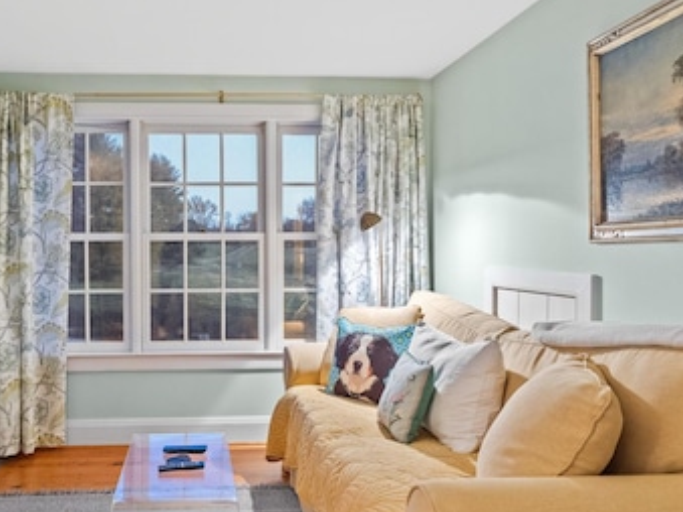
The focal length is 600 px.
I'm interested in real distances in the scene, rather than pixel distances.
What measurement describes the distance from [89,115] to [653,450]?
339 centimetres

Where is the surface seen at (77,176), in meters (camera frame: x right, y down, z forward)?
(-1.77, -0.53, 3.74)

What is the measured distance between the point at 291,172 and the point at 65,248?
5.15 ft

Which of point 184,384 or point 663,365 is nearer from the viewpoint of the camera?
point 663,365

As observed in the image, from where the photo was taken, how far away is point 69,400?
3.62 metres

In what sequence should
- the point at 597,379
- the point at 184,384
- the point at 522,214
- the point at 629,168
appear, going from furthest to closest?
the point at 184,384, the point at 522,214, the point at 629,168, the point at 597,379

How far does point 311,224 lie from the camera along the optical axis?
13.4ft

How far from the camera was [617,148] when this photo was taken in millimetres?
2476

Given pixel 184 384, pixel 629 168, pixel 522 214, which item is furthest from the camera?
pixel 184 384

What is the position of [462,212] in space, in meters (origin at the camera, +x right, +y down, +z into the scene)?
(0.69, -0.26, 3.81)

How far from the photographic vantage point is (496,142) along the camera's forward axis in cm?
338

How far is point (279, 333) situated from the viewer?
4.00m

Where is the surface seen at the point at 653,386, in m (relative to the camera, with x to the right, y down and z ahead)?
(0.82, 0.35, 1.80)

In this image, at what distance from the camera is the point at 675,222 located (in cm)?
221

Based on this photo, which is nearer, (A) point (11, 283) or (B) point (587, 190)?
(B) point (587, 190)

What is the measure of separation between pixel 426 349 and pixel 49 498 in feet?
6.68

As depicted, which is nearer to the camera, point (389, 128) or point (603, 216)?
point (603, 216)

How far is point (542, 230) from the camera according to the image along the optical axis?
118 inches

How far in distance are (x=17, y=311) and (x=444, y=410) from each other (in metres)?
2.61

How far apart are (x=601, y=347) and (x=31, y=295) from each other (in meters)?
3.04

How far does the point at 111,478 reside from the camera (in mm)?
3175

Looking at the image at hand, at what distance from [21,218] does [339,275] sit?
206cm

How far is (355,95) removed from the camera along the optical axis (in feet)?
13.2
